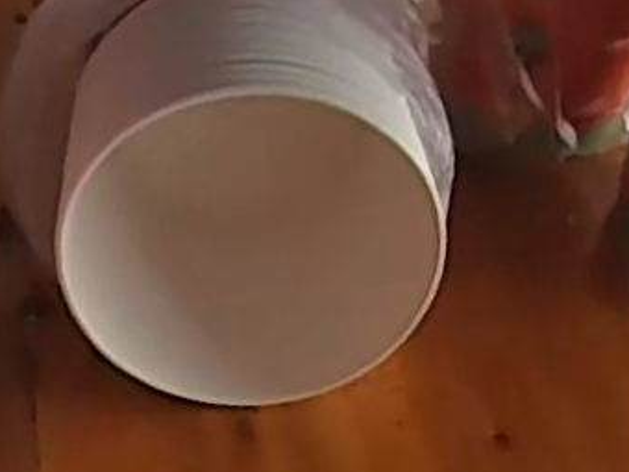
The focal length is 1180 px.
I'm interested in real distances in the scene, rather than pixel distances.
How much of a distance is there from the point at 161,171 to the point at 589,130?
0.286 meters

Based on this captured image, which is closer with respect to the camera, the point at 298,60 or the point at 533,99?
the point at 298,60

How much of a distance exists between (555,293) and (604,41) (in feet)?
0.512

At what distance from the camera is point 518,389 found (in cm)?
59.1

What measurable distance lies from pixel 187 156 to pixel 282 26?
6.33 inches

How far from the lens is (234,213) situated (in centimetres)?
64.0

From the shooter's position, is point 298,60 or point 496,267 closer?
point 298,60

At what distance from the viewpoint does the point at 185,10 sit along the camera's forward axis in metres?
0.533

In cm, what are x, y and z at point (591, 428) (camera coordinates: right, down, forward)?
(13.2, 9.3, 57.7)

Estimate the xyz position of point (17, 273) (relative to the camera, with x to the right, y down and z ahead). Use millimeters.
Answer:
(-154, 19, 602)

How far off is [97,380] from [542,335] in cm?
24.0

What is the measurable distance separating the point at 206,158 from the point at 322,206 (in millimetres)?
71

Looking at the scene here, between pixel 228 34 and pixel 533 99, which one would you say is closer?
pixel 228 34

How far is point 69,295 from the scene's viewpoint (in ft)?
1.649

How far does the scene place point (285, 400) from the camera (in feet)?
1.852

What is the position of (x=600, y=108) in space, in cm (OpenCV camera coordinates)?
(17.8, -8.0, 75.1)

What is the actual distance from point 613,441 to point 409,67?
0.667 ft

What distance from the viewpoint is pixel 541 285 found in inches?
27.34

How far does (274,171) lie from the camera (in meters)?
0.666

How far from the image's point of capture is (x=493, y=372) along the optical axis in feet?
1.972

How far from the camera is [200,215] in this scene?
0.632m
